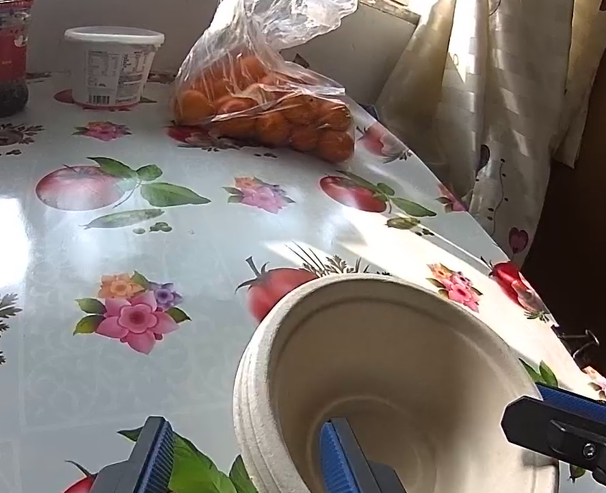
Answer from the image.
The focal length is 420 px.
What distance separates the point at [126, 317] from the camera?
Roughly 198 mm.
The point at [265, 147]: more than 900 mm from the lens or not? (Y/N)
N.
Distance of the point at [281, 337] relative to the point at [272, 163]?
Roughly 292 mm.
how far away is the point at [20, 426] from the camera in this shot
Roughly 130 mm.
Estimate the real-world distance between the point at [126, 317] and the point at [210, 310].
Roughly 46 mm.
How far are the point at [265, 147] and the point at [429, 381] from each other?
Roughly 330 mm.
